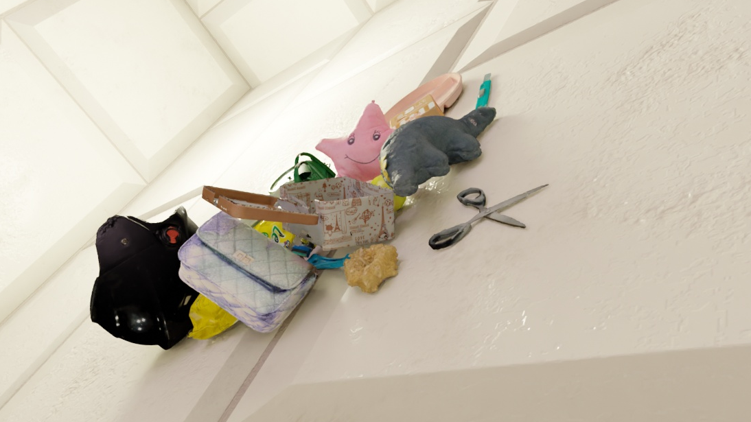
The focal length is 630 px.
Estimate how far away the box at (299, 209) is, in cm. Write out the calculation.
Edges: (216, 207), (394, 195)
Actual size ≈ 27.6 cm
Apparent size = √((394 - 216)² + (207 - 195)²) = 178 px
Depth = focal length × actual size / apparent size = 630 × 27.6 / 178 = 97.7 cm
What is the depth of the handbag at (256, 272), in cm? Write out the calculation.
Edges: (192, 235), (296, 307)
Actual size ≈ 19.6 cm
Apparent size = √((296 - 192)² + (307 - 235)²) = 126 px
Depth = focal length × actual size / apparent size = 630 × 19.6 / 126 = 98.0 cm
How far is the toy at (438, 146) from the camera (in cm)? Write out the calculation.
Edges: (383, 173), (496, 110)
Actual size ≈ 20.8 cm
Apparent size = √((496 - 383)² + (173 - 110)²) = 129 px
Depth = focal length × actual size / apparent size = 630 × 20.8 / 129 = 101.6 cm
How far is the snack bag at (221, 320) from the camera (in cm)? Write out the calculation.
Edges: (280, 223), (194, 339)
Actual size ≈ 25.6 cm
Apparent size = √((280 - 194)² + (339 - 223)²) = 144 px
Depth = focal length × actual size / apparent size = 630 × 25.6 / 144 = 112.0 cm
